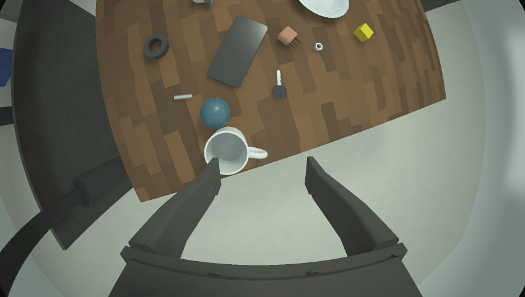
What's the offset between my fingertips and the charger, per axis of my own frame, in cm? Format: JSON Positive means right and down and forward.
=> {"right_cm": 5.1, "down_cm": -16.7, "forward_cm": 24.0}
Move the end effector until it points at the nut — how far in each direction, sideways and vertical, in cm? Format: JSON Positive means right and down.
=> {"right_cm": 12.6, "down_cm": -16.1}
Could you tell me the side and height adjustment to line the gripper up with the driver bit, in cm? Format: JSON Use signs: + is right and down.
=> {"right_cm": -15.3, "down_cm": -5.1}
Compute the distance along the gripper's forward axis from the finger tips to the driver bit. I need it in cm. Format: JSON
=> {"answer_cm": 20.8}
left/right + up/down from the tool axis to the key
I need it in cm. Format: JSON Use signs: + is right and down.
=> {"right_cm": 3.5, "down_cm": -5.9}
In the wrist view, how should the gripper be shifted to sit in line with the roll of tape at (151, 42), in cm? Format: JSON Count right and down as positive.
=> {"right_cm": -22.8, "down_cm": -17.5}
on the wrist cam picture how far up or down is the ball from where the fingers aim
I need it in cm. Format: JSON Use signs: + is down.
=> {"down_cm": -2.1}
Distance, please: fingertips to the mug. I need it in cm. Format: JSON
=> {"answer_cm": 22.6}
